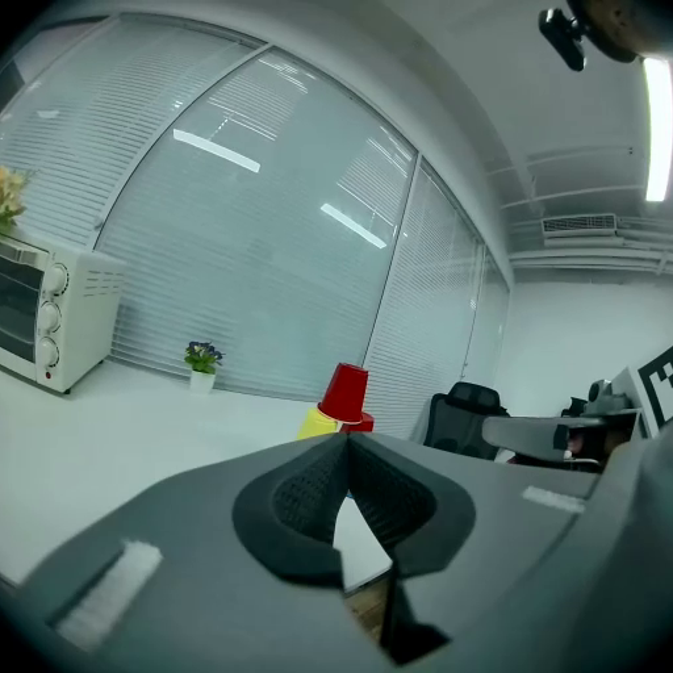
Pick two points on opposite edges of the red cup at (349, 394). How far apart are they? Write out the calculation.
Actual size: about 5.5 cm
Opposite edges: (329, 386), (363, 400)
Size in the image = sqrt((363 - 329)^2 + (400 - 386)^2) = 37 px
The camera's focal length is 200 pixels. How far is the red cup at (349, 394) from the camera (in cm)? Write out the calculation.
Distance from the camera = focal length * actual size / size in the image = 200 * 5.5 / 37 = 29.7 cm
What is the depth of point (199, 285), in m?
0.52
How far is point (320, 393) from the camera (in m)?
0.81
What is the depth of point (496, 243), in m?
1.80
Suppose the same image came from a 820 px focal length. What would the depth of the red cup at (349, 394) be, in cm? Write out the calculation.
Distance from the camera = focal length * actual size / size in the image = 820 * 5.5 / 37 = 121.9 cm
